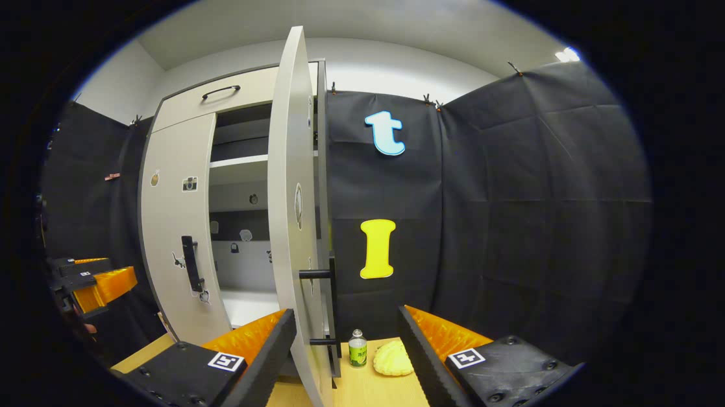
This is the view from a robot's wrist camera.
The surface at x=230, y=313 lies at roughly 35.1 cm from the camera.
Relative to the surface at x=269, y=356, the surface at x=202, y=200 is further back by 19.6 cm.
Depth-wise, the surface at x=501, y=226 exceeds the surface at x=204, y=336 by 30.3 cm.
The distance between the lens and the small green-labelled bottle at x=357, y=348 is 46.5 cm.
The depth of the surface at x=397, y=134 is 73.0 cm.
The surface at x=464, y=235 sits 65.4 cm from the camera.
